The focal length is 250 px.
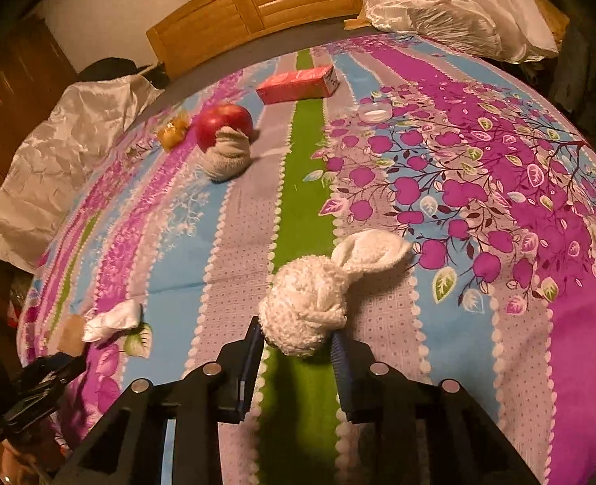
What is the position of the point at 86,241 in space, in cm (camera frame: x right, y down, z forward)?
(-40.8, -1.1, 34.0)

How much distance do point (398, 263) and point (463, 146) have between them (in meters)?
0.143

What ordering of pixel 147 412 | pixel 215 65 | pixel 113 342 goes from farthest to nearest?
pixel 215 65
pixel 113 342
pixel 147 412

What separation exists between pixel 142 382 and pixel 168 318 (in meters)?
0.132

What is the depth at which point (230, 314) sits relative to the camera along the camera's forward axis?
15.9cm

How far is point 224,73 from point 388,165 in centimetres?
88.1

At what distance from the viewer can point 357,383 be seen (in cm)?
6.6

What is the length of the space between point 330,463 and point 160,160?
0.499 metres

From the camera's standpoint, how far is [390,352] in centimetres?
10.9

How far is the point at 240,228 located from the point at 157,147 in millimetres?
435

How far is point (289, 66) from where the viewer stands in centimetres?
51.9

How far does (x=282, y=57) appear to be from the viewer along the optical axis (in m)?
0.620

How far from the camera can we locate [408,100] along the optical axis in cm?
24.5

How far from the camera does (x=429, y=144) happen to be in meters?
0.188

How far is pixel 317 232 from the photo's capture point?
6.80 inches

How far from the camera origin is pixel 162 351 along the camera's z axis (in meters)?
0.157

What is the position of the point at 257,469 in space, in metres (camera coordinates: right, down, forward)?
(-0.022, 0.123, 0.089)

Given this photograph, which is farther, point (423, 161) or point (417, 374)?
point (423, 161)

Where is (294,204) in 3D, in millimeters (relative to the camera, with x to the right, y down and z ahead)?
(-3, -31, 196)

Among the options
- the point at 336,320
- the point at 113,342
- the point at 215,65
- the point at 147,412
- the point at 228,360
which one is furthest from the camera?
the point at 215,65

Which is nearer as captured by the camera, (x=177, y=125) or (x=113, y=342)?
(x=113, y=342)

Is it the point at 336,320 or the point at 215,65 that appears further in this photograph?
the point at 215,65

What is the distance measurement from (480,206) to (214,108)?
1.046 ft
